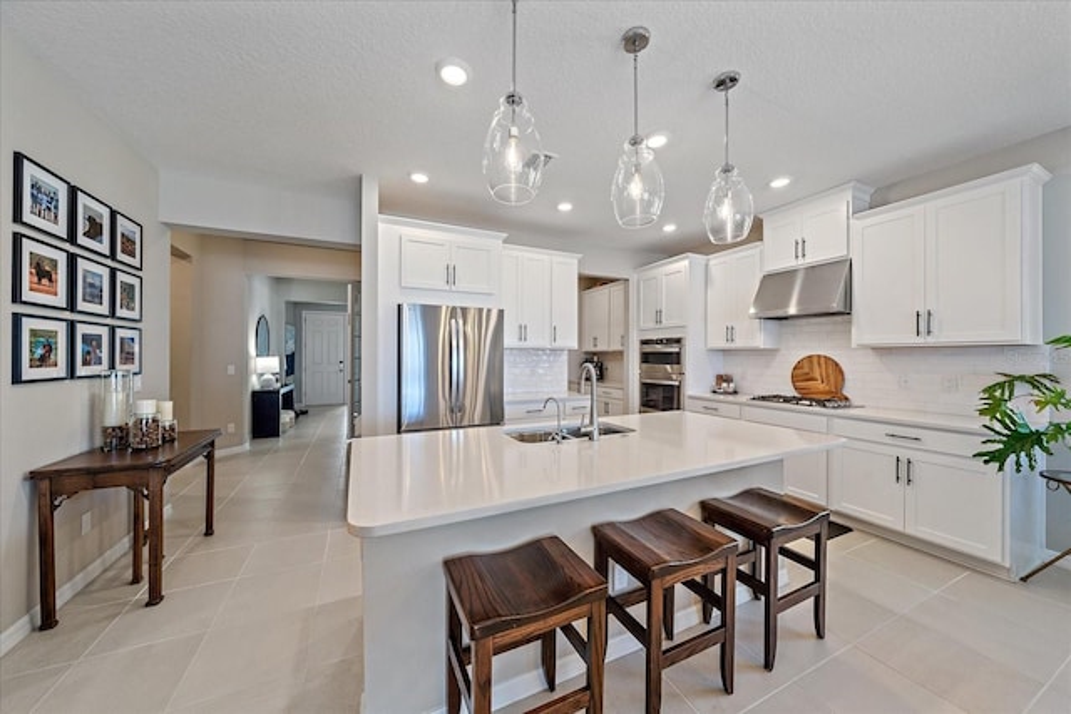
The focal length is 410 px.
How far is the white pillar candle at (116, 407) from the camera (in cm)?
235.9
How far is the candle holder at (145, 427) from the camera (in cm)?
239.0
